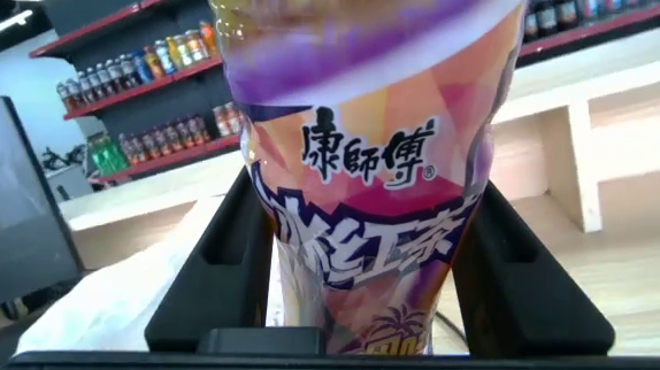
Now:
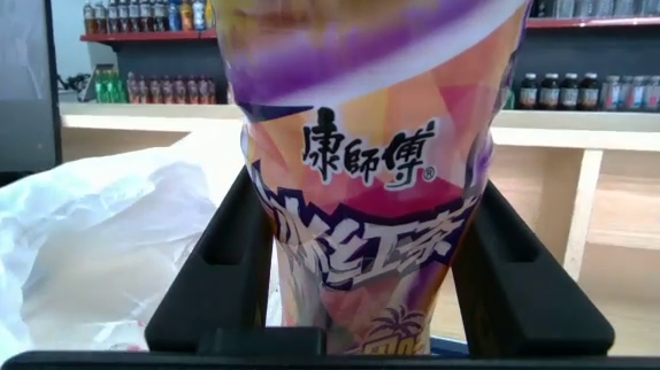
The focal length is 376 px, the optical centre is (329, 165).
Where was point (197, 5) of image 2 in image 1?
[160, 50]
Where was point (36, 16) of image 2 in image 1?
[11, 139]
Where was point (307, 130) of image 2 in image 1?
on the gripper
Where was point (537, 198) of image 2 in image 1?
[539, 155]
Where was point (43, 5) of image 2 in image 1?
[13, 126]
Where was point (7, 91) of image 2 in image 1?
[10, 217]
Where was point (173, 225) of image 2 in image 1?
hidden
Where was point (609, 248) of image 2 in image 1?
[625, 182]
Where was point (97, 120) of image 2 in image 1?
[100, 217]
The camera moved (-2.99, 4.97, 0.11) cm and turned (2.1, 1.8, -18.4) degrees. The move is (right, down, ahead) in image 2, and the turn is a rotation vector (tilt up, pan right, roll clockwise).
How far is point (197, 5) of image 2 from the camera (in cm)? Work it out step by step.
Match in image 1: (160, 50)
Lens distortion: small
With the camera's turn undone = (160, 50) rotated by (-2.1, -1.8, 18.4) degrees = (191, 14)
Shift in y = 14 - 5 = 9 px, too small to triangulate
Estimated depth ≈ 188.6 cm
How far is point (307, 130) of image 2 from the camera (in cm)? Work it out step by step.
Match in image 1: it moves with the camera, so can't triangulate
Estimated depth ≈ 6.8 cm
